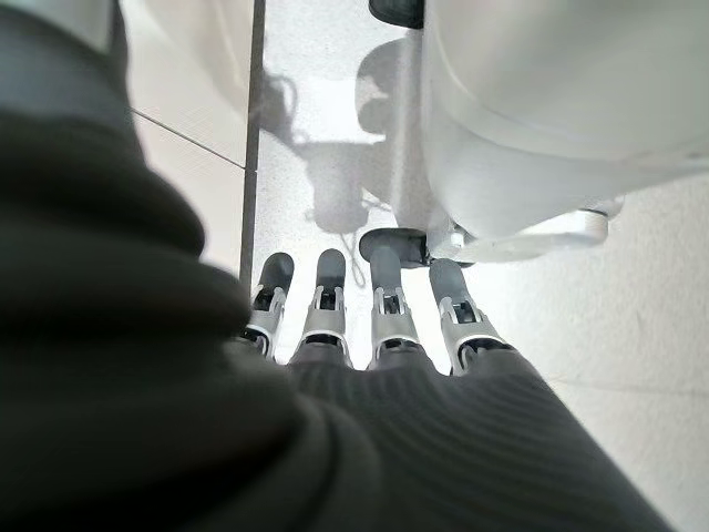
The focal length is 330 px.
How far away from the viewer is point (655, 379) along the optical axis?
1.461 ft

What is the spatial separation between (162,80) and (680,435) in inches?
30.93

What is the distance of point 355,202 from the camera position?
1.695 feet

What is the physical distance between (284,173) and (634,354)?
0.574 metres

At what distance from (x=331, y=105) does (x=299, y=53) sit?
0.315 feet

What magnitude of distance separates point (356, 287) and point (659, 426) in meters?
0.469

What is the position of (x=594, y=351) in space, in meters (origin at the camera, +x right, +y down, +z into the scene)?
(0.381, 0.118, 0.461)

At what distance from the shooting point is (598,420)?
0.461 metres

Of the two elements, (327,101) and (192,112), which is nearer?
(192,112)

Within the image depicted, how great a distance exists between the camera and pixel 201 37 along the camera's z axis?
35.6 centimetres

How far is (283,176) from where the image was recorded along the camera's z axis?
0.527 m

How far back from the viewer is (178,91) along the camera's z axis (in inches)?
13.18

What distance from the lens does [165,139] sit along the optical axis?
32.1 cm

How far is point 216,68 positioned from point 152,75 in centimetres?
11.3

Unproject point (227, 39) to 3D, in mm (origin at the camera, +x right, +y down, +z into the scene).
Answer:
(-121, -284, 403)

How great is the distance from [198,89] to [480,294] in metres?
0.461

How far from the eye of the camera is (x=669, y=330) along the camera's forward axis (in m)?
0.441

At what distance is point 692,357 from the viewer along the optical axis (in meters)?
0.435

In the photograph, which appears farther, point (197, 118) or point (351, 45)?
point (351, 45)

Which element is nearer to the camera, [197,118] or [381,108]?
[197,118]

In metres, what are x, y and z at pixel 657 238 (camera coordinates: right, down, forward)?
(0.455, -0.041, 0.441)
